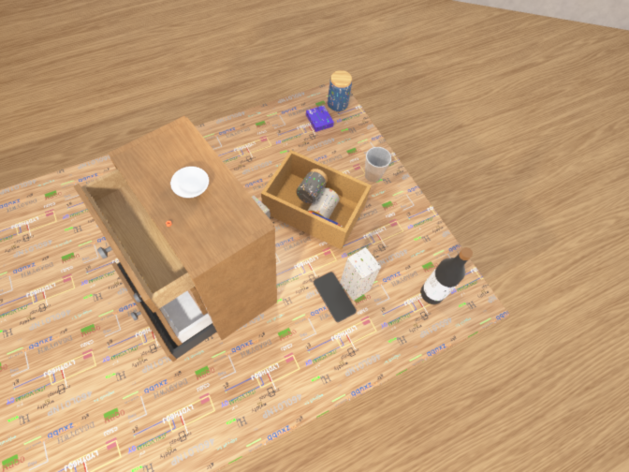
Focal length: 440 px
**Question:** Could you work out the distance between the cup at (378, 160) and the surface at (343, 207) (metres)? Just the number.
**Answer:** 0.22

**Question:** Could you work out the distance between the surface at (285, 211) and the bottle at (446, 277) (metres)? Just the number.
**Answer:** 0.54

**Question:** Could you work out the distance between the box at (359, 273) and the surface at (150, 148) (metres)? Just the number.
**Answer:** 0.63

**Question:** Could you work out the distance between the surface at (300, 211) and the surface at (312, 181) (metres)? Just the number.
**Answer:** 0.12

